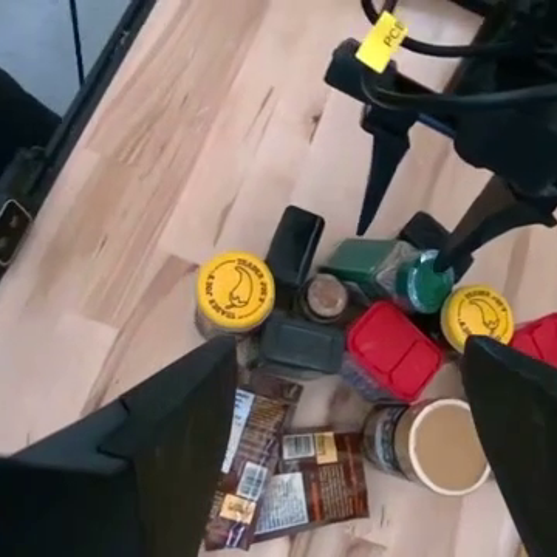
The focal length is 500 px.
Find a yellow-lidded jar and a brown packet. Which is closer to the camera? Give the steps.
Yellow-lidded jar: pixel (475, 311), depth ≈ 34.0 cm
Brown packet: pixel (317, 489), depth ≈ 37.4 cm
Compare the depths: 34.0 < 37.4
Closer to the camera: yellow-lidded jar
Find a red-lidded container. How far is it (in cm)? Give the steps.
Position in the image: (393, 358)
Edges: (353, 326), (421, 391)
Apparent size = √((421 - 353)² + (391 - 326)²) = 94 px
Physical size ≈ 6.5 cm
Depth = focal length · physical size / apparent size = 500 · 6.5 / 94 = 34.6 cm
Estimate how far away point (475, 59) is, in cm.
25.1
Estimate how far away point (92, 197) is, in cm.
41.1
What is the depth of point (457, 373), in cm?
44.3
